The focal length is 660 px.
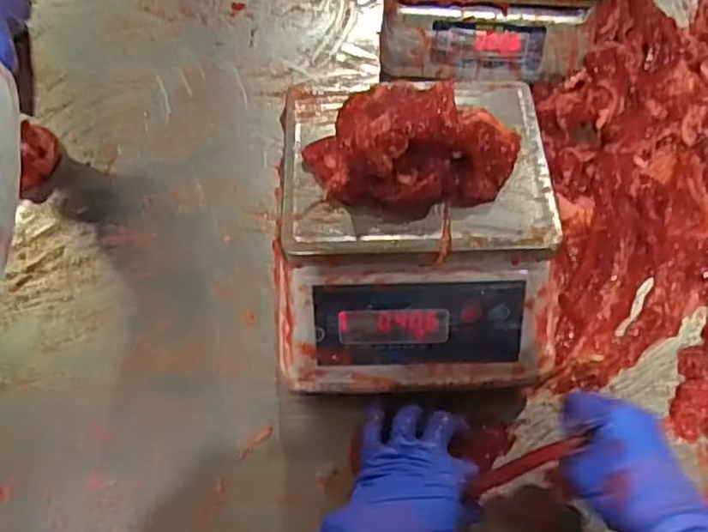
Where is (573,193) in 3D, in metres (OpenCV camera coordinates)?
(0.220, -0.072, 0.656)

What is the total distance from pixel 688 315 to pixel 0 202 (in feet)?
1.932

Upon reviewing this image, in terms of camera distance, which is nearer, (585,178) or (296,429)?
(296,429)

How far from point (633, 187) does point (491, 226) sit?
0.826 feet

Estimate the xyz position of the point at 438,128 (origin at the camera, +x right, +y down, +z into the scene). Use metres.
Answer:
(0.061, -0.100, 0.477)

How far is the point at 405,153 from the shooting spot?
1.574 feet

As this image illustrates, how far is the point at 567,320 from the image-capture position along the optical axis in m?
0.611

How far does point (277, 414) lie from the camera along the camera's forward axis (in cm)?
56.8

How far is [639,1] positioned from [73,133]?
0.673m

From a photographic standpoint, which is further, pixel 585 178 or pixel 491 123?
pixel 585 178

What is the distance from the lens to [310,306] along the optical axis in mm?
514

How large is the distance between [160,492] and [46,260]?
0.273 m

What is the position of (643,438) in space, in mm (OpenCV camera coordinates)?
(191, 114, 435)

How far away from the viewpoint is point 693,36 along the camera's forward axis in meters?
0.767

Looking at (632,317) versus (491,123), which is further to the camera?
(632,317)

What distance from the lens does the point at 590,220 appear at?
64.3 cm

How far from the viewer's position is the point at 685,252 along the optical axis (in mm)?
627

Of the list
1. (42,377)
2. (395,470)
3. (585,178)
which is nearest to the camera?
(395,470)

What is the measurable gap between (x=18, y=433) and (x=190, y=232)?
24.1 centimetres

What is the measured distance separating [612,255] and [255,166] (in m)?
0.371

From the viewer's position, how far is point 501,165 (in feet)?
1.618

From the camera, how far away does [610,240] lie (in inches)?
24.84

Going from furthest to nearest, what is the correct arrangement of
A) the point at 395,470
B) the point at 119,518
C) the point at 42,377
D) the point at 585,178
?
the point at 585,178 → the point at 42,377 → the point at 119,518 → the point at 395,470
